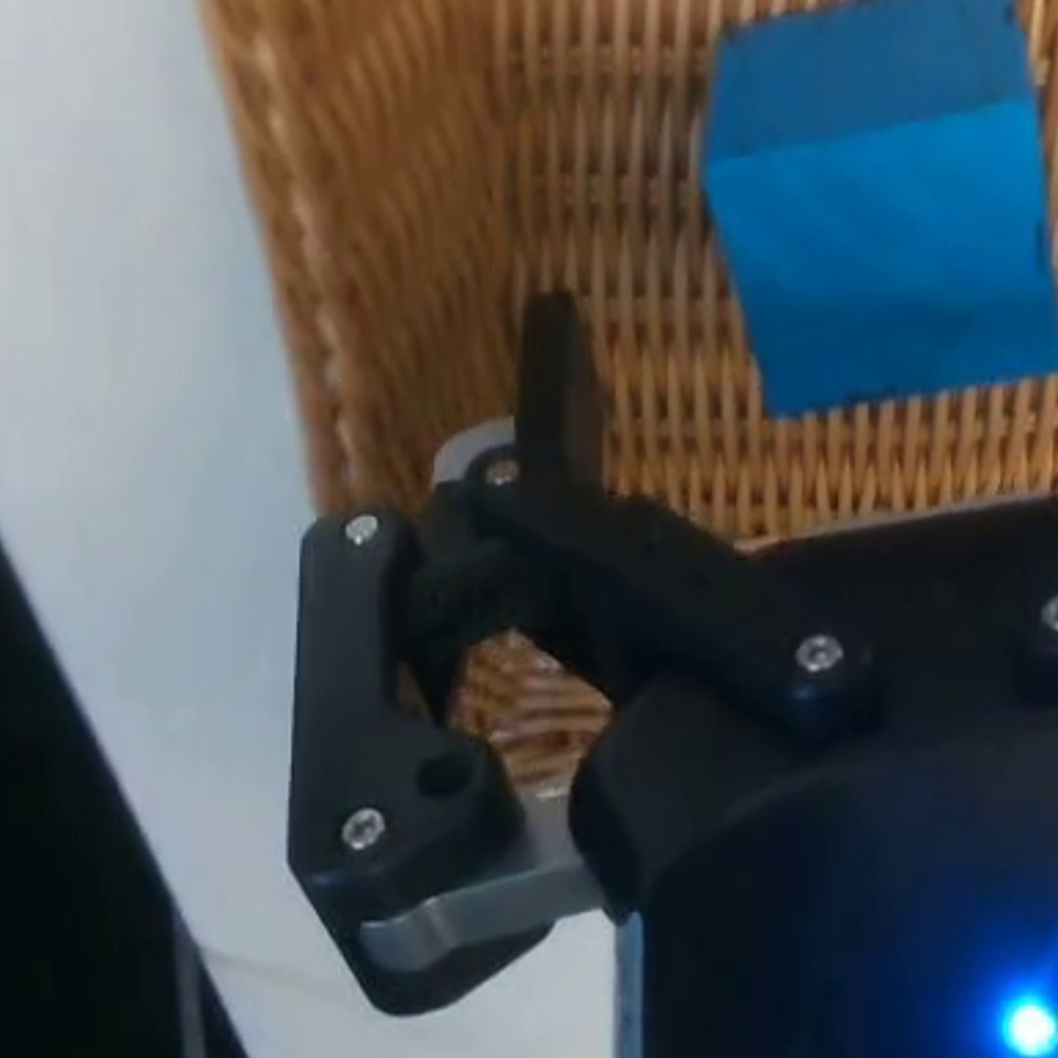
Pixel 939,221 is seven centimetres above the table.
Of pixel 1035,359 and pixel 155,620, pixel 1035,359 is higher.
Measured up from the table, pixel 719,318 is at two centimetres.
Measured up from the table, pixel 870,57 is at four centimetres.
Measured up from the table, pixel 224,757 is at zero centimetres.
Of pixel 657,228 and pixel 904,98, pixel 657,228 is lower.
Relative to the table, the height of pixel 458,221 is three centimetres.
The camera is twenty-nine centimetres above the table.
